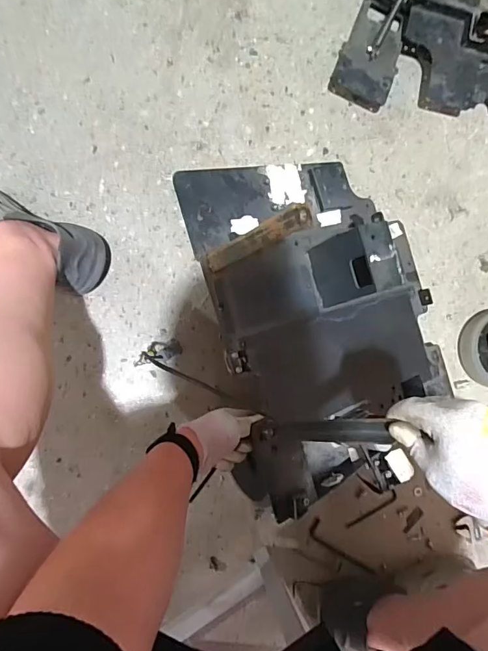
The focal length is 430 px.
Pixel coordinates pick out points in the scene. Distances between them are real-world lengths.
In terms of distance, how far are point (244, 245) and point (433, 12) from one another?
66.1cm

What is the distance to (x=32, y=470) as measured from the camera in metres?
0.696

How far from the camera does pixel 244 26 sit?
80.3 centimetres

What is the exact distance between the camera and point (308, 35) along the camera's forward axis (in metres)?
0.822

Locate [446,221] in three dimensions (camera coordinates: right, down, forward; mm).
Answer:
(395, -202, 841)

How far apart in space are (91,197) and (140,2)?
1.219ft

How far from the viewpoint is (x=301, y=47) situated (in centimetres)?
81.9

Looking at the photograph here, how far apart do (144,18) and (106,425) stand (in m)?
0.726

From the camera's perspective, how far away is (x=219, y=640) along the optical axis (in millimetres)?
710

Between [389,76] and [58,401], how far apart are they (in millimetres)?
824

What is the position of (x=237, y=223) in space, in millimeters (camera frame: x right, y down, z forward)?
(-10, -156, 653)

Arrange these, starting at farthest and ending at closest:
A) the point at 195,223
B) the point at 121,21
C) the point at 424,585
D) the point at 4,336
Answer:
1. the point at 121,21
2. the point at 424,585
3. the point at 195,223
4. the point at 4,336

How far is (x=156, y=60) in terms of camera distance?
773mm

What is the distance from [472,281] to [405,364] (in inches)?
9.34

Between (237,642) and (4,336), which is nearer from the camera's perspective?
(4,336)

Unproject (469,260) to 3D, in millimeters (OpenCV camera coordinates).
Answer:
(440, -126, 841)

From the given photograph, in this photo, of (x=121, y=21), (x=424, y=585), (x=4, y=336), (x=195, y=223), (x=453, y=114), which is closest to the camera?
(x=4, y=336)

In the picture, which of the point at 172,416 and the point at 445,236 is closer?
the point at 172,416

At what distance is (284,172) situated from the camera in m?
0.720

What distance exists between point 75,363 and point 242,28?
68.1 centimetres

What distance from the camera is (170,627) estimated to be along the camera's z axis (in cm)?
64.3

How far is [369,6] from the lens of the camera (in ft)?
2.715

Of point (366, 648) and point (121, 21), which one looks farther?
point (121, 21)
